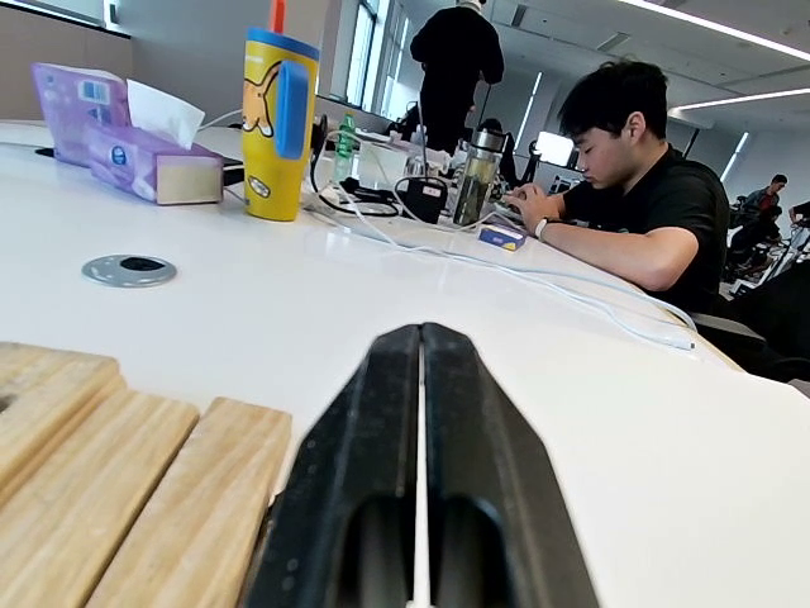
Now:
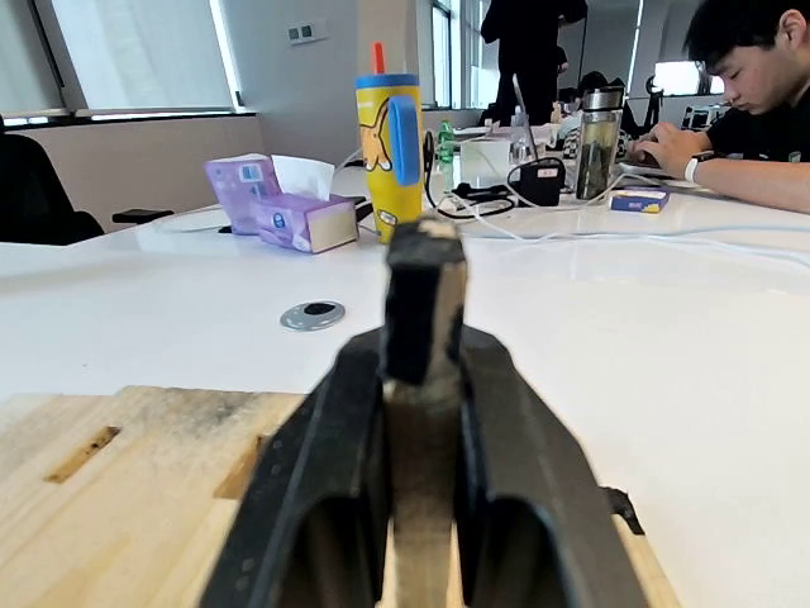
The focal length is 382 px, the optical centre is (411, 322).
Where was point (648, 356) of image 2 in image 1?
hidden
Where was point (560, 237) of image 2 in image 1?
[430, 251]
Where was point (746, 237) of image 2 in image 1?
[572, 285]
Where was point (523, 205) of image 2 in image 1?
[406, 216]
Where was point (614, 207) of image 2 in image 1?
[481, 237]
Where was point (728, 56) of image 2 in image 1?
[587, 132]
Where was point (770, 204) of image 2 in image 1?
[595, 263]
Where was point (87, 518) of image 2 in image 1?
out of view
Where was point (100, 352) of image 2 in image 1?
out of view
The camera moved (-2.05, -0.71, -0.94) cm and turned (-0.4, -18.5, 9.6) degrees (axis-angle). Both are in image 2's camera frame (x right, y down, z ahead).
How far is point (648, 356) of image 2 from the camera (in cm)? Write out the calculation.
In image 1: hidden, so can't triangulate
Estimated depth ≈ 26.5 cm
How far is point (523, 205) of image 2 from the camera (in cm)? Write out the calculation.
In image 1: (406, 216)
Lens distortion: small
With the camera's turn undone = (406, 216) rotated by (0.4, 18.5, -9.6) degrees = (514, 200)
Parallax in x = 514 - 523 = -9 px, too small to triangulate
Estimated depth ≈ 72.9 cm
